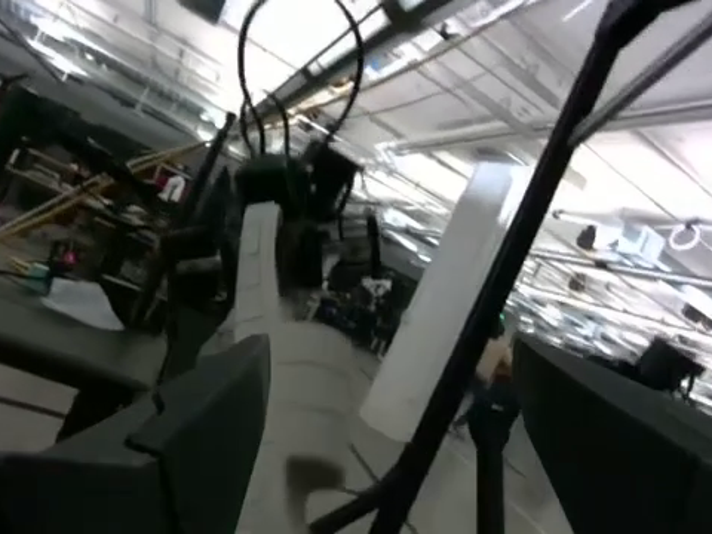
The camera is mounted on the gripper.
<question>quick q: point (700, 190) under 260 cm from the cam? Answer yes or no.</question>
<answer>No.</answer>
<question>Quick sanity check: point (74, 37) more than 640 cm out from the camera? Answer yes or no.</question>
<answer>No.</answer>
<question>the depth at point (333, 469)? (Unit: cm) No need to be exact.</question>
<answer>Looks like 26 cm.</answer>
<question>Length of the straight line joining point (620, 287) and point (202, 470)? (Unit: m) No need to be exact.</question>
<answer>About 5.05 m apart.</answer>
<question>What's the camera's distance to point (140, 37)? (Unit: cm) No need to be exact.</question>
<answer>426 cm from the camera.</answer>
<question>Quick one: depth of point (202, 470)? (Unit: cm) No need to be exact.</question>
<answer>The camera is 7 cm from point (202, 470).</answer>
